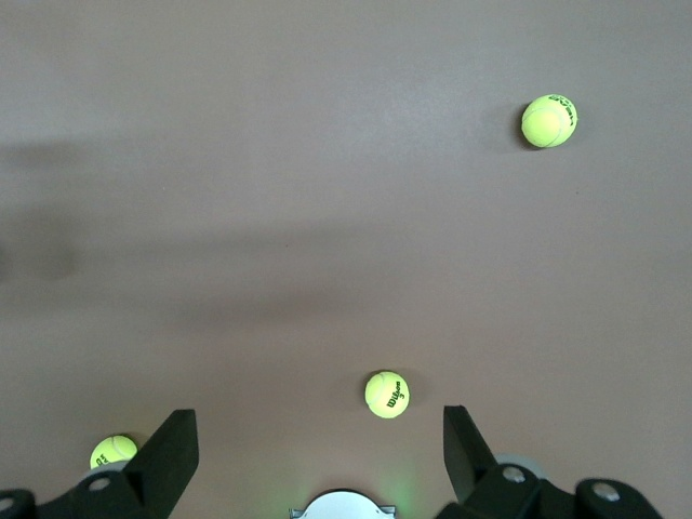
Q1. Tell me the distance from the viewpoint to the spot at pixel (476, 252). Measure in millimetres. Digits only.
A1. 624

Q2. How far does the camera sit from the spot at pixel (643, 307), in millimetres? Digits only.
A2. 636

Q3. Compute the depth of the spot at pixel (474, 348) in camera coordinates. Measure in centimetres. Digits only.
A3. 65.8

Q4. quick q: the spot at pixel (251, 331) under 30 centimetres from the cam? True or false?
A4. False.

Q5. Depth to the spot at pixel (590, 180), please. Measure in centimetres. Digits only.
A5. 59.5

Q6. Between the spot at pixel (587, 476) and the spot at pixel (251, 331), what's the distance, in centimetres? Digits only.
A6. 61.9

